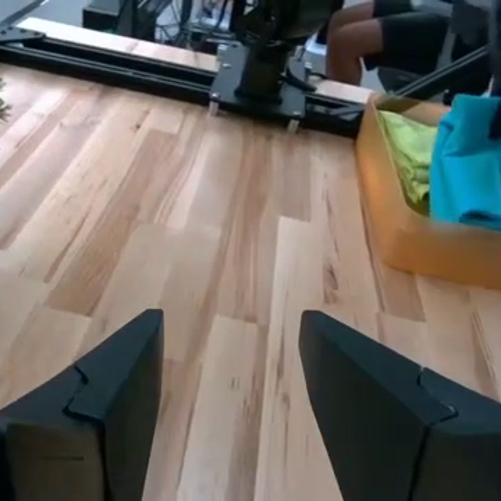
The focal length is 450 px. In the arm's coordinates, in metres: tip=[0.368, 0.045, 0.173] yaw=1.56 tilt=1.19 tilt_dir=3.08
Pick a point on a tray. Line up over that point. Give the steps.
Tray: pixel (446, 248)
Spot straight below the gripper: below the image
Gap right in the image ≈ 0.229 m
Gap up in the image ≈ 0.233 m
Image right, in the arm's axes = (cos(yaw), sin(yaw)) = (cos(1.56), sin(1.56)) = (0.011, 1.000)
Image up, in the arm's axes = (-sin(yaw), cos(yaw)) = (-1.000, 0.011)
Move = gap right · image right + gap up · image up = 0.229 · (0.011, 1.000) + 0.233 · (-1.000, 0.011) = (-0.230, 0.232) m
Target = tip + move = (0.368, 0.045) + (-0.230, 0.232) = (0.138, 0.277) m
Distance to move = √((-0.230)² + 0.232²) = 0.327 m
Lined up already (within 0.02 m)? 0.327 ≥ 0.02, so no
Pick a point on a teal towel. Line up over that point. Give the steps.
Teal towel: pixel (487, 171)
Spot straight below the gripper: below the image
Gap right in the image ≈ 0.245 m
Gap up in the image ≈ 0.260 m
Image right, in the arm's axes = (cos(yaw), sin(yaw)) = (cos(1.56), sin(1.56)) = (0.011, 1.000)
Image up, in the arm's axes = (-sin(yaw), cos(yaw)) = (-1.000, 0.011)
Move = gap right · image right + gap up · image up = 0.245 · (0.011, 1.000) + 0.260 · (-1.000, 0.011) = (-0.257, 0.248) m
Target = tip + move = (0.368, 0.045) + (-0.257, 0.248) = (0.111, 0.293) m
Distance to move = √((-0.257)² + 0.248²) = 0.357 m
Lined up already (within 0.02 m)? 0.357 ≥ 0.02, so no
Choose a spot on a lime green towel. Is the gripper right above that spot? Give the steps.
Lime green towel: pixel (407, 149)
Spot straight below the gripper: below the image
Gap right in the image ≈ 0.217 m
Gap up in the image ≈ 0.344 m
Image right, in the arm's axes = (cos(yaw), sin(yaw)) = (cos(1.56), sin(1.56)) = (0.011, 1.000)
Image up, in the arm's axes = (-sin(yaw), cos(yaw)) = (-1.000, 0.011)
Move = gap right · image right + gap up · image up = 0.217 · (0.011, 1.000) + 0.344 · (-1.000, 0.011) = (-0.342, 0.221) m
Target = tip + move = (0.368, 0.045) + (-0.342, 0.221) = (0.026, 0.266) m
Distance to move = √((-0.342)² + 0.221²) = 0.407 m
Lined up (within 0.02 m)? 0.407 ≥ 0.02, so no
